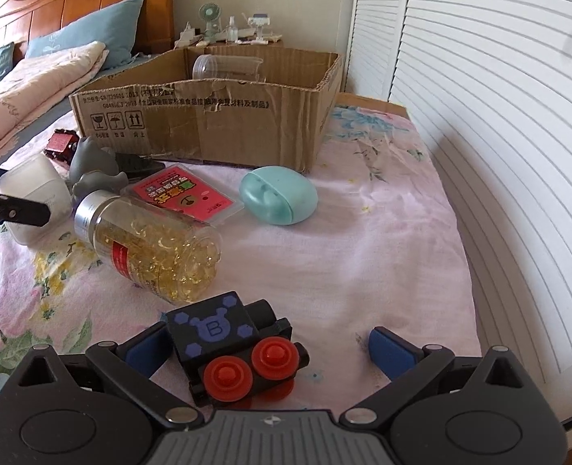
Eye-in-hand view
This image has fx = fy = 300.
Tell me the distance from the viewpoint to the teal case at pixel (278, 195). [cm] 20.3
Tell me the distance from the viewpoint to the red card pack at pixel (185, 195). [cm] 21.4
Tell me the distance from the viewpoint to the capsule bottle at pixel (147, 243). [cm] 14.2
